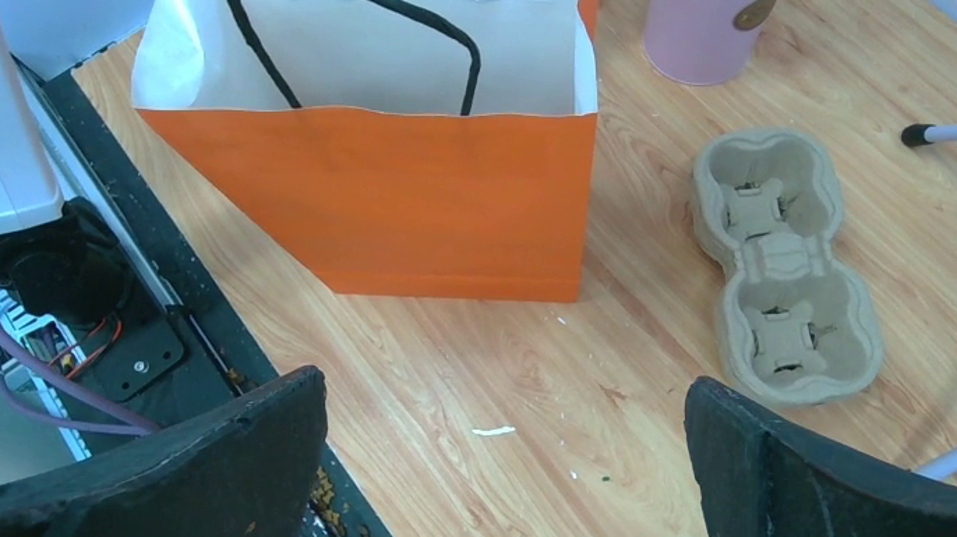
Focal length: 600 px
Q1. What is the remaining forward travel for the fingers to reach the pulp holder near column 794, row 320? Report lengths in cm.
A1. around 20.9 centimetres

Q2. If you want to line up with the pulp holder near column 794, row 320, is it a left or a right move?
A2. right

